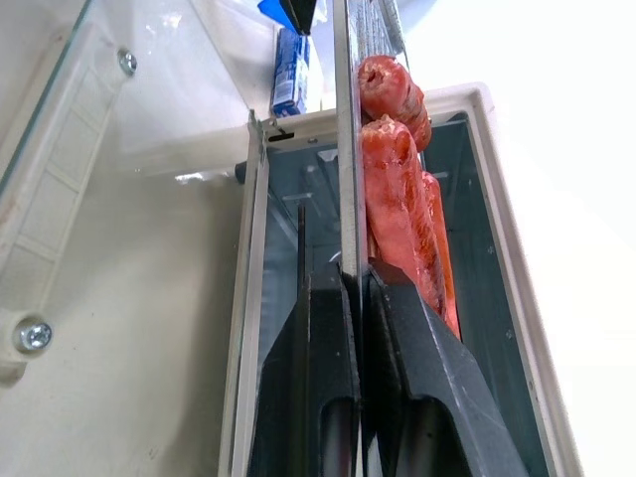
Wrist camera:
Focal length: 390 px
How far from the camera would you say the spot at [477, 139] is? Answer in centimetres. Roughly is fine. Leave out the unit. 25
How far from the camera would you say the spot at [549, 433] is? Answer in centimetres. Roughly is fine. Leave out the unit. 18
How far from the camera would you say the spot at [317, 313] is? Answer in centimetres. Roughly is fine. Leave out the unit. 7
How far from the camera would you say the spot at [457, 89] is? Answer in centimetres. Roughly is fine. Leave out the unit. 26
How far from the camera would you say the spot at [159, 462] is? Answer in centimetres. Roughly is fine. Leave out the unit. 22
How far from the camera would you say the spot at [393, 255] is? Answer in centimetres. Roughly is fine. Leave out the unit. 11
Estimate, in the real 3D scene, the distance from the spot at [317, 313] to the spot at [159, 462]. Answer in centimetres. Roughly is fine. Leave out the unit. 20
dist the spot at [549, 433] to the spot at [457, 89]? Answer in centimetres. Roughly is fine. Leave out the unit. 21
